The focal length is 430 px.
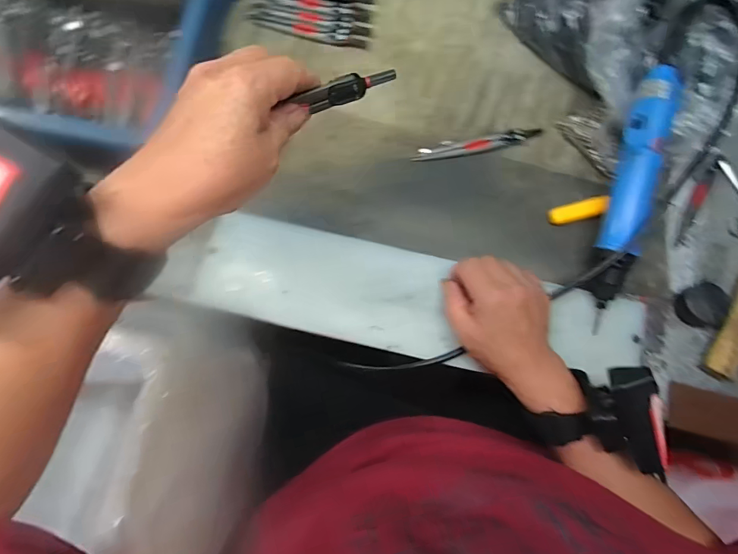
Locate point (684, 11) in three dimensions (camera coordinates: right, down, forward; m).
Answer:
(0.266, -0.224, 0.354)

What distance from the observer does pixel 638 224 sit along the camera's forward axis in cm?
36.2

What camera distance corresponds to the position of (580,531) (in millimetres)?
242

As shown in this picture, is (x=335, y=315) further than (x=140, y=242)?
Yes

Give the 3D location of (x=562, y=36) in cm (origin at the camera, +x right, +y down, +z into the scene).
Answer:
(19.4, -24.0, 42.3)

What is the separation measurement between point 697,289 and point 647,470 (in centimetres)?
18.0

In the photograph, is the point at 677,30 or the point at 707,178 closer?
the point at 677,30

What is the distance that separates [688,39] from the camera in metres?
0.374

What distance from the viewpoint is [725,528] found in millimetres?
736

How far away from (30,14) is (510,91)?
18.00 inches

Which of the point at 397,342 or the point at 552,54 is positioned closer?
the point at 397,342

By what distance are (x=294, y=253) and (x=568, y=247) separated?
0.848 feet

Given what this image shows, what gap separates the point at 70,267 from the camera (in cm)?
18.2

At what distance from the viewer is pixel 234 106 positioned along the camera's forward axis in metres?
0.211

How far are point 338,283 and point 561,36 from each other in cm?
33.2

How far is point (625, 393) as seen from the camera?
296mm

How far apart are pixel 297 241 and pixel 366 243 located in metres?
0.067

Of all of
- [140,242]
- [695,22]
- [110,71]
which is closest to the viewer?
[140,242]

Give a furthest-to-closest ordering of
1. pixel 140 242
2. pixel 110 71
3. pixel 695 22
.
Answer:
pixel 110 71, pixel 695 22, pixel 140 242

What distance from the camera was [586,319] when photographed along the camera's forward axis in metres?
0.391

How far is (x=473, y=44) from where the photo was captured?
0.460 m

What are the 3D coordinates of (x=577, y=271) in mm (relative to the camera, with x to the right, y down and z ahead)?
(193, -6, 394)

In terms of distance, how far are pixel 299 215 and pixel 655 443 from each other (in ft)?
1.200
